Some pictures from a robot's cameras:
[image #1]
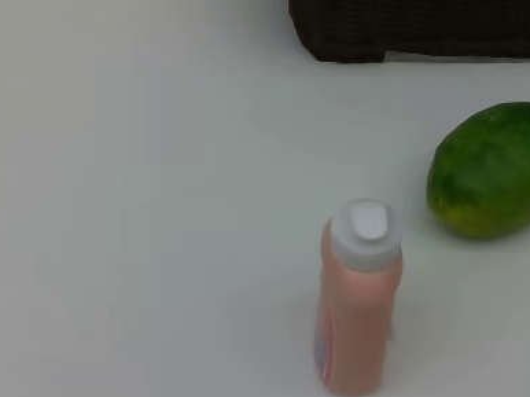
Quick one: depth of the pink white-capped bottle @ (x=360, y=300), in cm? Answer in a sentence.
The distance between the lens and the pink white-capped bottle @ (x=360, y=300) is 32.8 cm.
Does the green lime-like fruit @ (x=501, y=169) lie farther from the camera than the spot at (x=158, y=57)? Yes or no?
No.
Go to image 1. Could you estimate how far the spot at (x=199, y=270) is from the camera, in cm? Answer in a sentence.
The estimated depth of the spot at (x=199, y=270) from the camera is 44.2 cm.
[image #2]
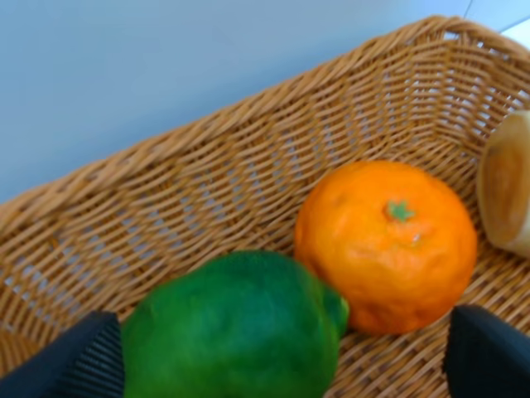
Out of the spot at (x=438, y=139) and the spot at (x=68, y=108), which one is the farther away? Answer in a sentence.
Given the spot at (x=438, y=139) and the spot at (x=68, y=108), the farther one from the lens is the spot at (x=438, y=139).
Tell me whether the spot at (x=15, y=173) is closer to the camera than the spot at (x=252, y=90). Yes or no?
Yes.
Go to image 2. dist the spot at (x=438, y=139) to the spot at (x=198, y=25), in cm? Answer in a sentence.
distance from the spot at (x=438, y=139) to the spot at (x=198, y=25) is roughly 16.4 cm
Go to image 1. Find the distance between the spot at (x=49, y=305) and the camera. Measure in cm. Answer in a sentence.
Judging by eye, the spot at (x=49, y=305) is 42.8 cm from the camera.
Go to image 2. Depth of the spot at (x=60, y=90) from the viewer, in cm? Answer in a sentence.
The spot at (x=60, y=90) has a depth from the camera of 23.6 cm.
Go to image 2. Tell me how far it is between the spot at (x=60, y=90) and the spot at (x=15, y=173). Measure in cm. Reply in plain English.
Straight-line distance, the spot at (x=60, y=90) to the spot at (x=15, y=173): 4.8 cm.
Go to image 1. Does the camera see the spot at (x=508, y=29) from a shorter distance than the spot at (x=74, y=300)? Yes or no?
No.
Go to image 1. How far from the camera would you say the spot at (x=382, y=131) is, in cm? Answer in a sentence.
The depth of the spot at (x=382, y=131) is 50.9 cm.
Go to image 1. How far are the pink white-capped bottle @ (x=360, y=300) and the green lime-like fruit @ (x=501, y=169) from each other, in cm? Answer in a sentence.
The direct distance between the pink white-capped bottle @ (x=360, y=300) and the green lime-like fruit @ (x=501, y=169) works out to 12.4 cm.
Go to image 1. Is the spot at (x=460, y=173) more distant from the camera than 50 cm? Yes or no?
No.
